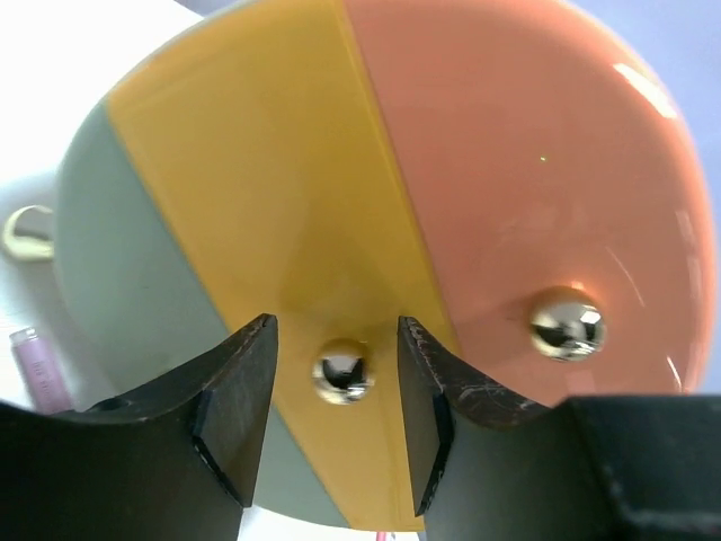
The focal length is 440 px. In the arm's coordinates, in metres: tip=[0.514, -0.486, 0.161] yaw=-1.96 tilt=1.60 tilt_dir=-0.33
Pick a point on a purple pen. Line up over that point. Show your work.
Purple pen: pixel (36, 360)
Where the gripper would land: (336, 324)
Gap right in the picture ~ -0.016 m
Gap up in the picture ~ 0.012 m, ignoring height (the point only appears below the landing spot because of the viewpoint)
Picture right, in the arm's axes = (cos(yaw), sin(yaw)) = (cos(-1.96), sin(-1.96)) = (-0.379, -0.925)
Picture up, in the arm's axes = (-sin(yaw), cos(yaw)) = (0.925, -0.379)
Move = gap right * picture right + gap up * picture up = -0.016 * (-0.379, -0.925) + 0.012 * (0.925, -0.379) = (0.017, 0.010) m
New position = tip + move = (0.514, -0.486) + (0.017, 0.010) = (0.531, -0.476) m
Distance to move = sqrt(0.017**2 + 0.010**2) = 0.01972 m
Already lined up (within 0.02 m)? 0.01972 < 0.02, so yes
